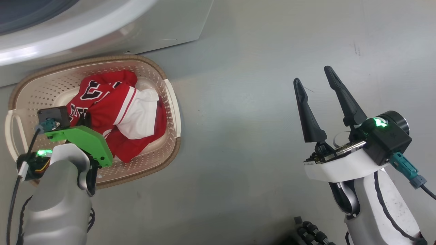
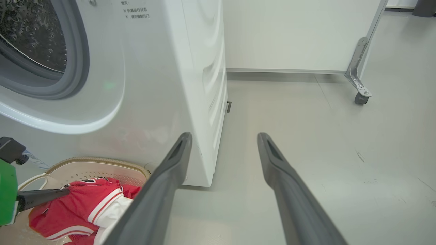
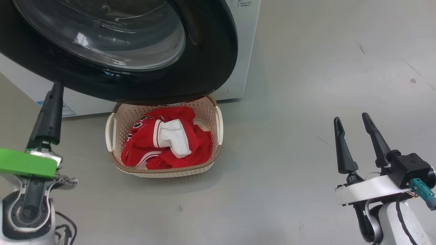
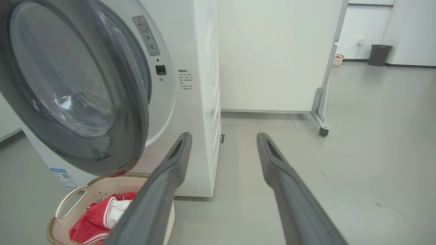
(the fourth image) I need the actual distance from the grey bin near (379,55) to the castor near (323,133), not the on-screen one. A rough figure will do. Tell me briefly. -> My estimate is 2.78 m.
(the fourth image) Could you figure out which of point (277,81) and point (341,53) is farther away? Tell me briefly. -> Point (341,53) sits farther back.
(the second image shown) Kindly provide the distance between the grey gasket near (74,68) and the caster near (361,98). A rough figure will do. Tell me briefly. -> It's about 0.93 m.
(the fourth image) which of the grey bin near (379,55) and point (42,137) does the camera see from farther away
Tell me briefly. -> Farther: the grey bin near (379,55)
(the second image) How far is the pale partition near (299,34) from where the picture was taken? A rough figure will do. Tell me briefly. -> It's about 0.69 m away.
